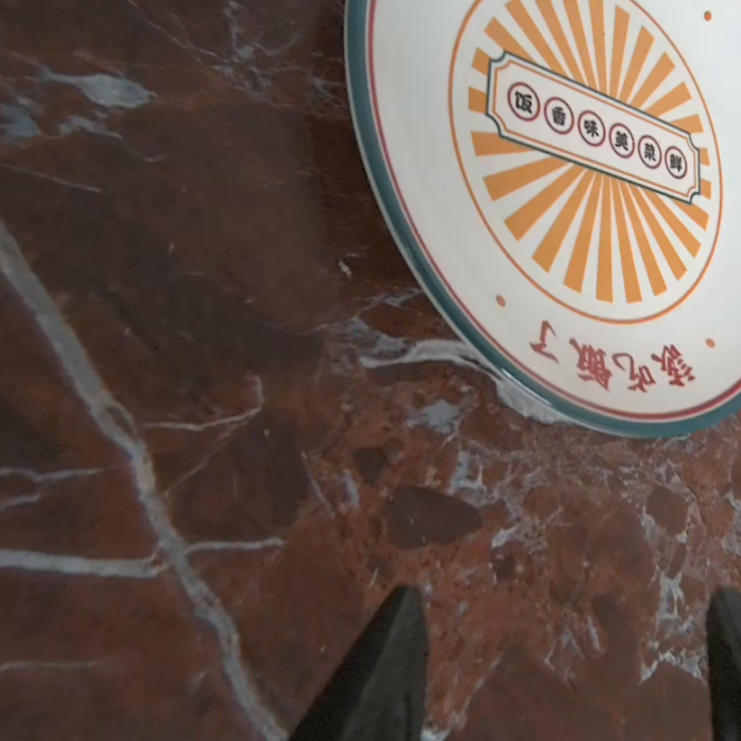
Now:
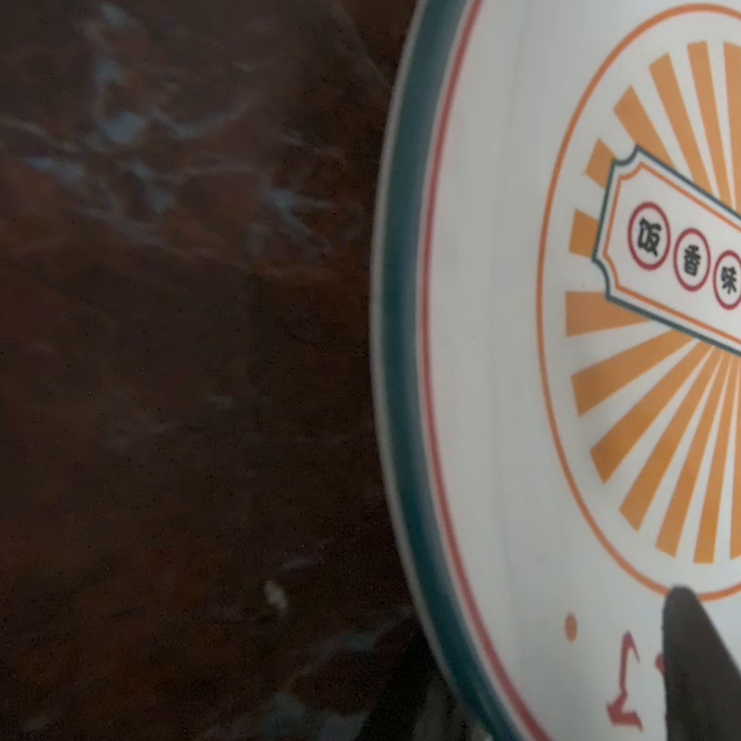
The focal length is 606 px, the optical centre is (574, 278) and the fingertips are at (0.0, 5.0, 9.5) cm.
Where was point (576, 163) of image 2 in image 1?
[464, 61]
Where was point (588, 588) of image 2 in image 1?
[511, 287]
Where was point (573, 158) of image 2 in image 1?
[461, 58]
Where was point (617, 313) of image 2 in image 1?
[509, 145]
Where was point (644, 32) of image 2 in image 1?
out of view
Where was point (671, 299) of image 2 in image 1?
[547, 138]
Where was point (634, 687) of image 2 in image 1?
[551, 344]
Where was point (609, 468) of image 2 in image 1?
[520, 233]
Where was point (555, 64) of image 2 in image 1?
[438, 8]
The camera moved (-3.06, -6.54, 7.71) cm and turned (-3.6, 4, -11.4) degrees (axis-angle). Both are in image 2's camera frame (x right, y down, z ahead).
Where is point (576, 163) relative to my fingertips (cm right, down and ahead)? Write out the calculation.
Match in image 1: (464, 61)
Lens distortion: small, but non-square pixels can throw off triangulation
Depth ≈ 10.3 cm
Right of the camera ≈ 0.0 cm
Down from the camera ≈ -1.8 cm
Offset = (right, down, depth) - fingertips = (0.0, -1.8, 10.3) - (0.0, 5.0, 9.5) = (0.0, -6.8, 0.8) cm
Between the fingers? no
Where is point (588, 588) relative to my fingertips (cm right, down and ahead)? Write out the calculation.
Match in image 1: (511, 287)
Lens distortion: small
Corrected for the turn = (511, 287) rotated by (3.6, -4, 11.4) degrees = (471, 232)
Parallax in y = 232 - 588 = -356 px
Pixels from centre = 232 - 278 = -46 px
Depth = (focal length * move down - pixels from centre * move ahead) / parallax = (606 * (-6.54) - (-46) * 7.71) / (-356) = (-3963.24 - (-354.66)) / (-356) = -3608.58 / (-356) = 10.1 cm
Right of the camera ≈ 0.2 cm
Down from the camera ≈ 4.8 cm
Offset = (right, down, depth) - fingertips = (0.2, 4.8, 10.1) - (0.0, 5.0, 9.5) = (0.2, -0.2, 0.6) cm
Between the fingers? maybe
